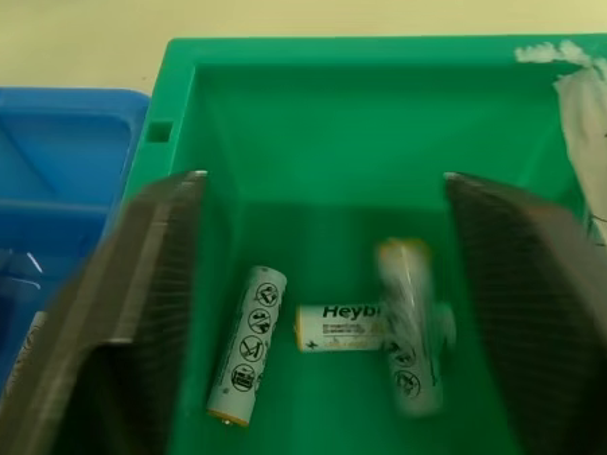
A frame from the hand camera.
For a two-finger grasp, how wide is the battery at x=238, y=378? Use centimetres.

About 1.3 centimetres.

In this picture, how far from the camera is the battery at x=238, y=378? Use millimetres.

About 167 millimetres.

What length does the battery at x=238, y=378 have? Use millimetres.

About 50 millimetres.

